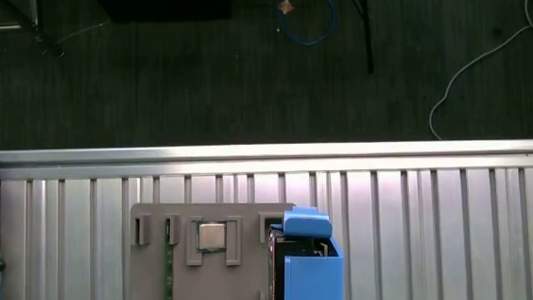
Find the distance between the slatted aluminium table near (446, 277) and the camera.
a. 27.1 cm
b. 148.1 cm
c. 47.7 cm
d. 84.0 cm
c.
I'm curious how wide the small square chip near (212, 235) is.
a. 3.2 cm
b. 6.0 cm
a.
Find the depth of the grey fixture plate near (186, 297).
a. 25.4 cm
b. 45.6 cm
b.
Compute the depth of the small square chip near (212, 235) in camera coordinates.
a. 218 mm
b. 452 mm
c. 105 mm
b.
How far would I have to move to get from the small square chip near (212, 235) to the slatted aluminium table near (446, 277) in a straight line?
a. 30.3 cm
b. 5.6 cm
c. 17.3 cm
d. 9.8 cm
a.
